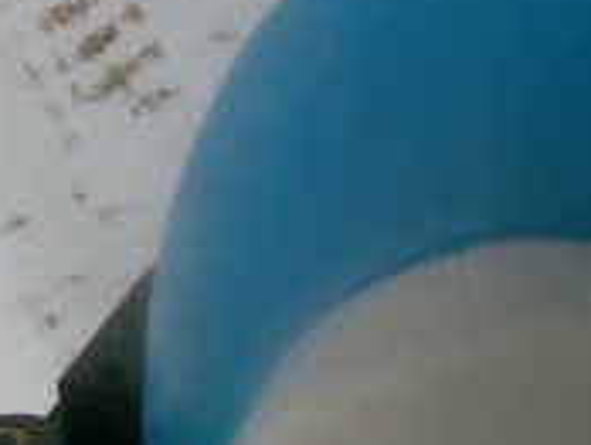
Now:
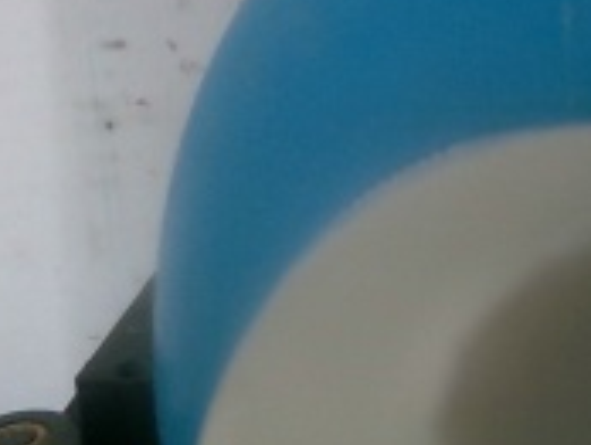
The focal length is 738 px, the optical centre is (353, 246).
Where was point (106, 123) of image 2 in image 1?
[46, 320]
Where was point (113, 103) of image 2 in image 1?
[43, 293]
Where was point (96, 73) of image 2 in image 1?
[9, 265]
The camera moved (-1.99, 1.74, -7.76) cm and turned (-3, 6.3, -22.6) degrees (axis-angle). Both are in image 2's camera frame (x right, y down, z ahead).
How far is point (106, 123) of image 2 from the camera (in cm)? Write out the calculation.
In image 1: (46, 320)
Lens distortion: small
With the camera's turn undone = (46, 320) rotated by (3, -6.3, 22.6) degrees = (-50, 138)
Shift in x = -50 - 106 = -156 px
Pixels from centre = -50 - 353 = -403 px
Depth = (focal length * move right - pixels from centre * move ahead) / shift = (738 * (-1.99) - (-403) * (-7.76)) / (-156) = (-1468.62 - 3127.28) / (-156) = -4595.9 / (-156) = 29.5 cm
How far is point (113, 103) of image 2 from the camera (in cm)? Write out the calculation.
In image 1: (43, 293)
Lens distortion: small
With the camera's turn undone = (43, 293) rotated by (3, -6.3, 22.6) degrees = (-42, 111)
Shift in x = -42 - 113 = -155 px
Pixels from centre = -42 - 353 = -395 px
Depth = (focal length * move right - pixels from centre * move ahead) / shift = (738 * (-1.99) - (-395) * (-7.76)) / (-155) = (-1468.62 - 3065.2) / (-155) = -4533.82 / (-155) = 29.3 cm
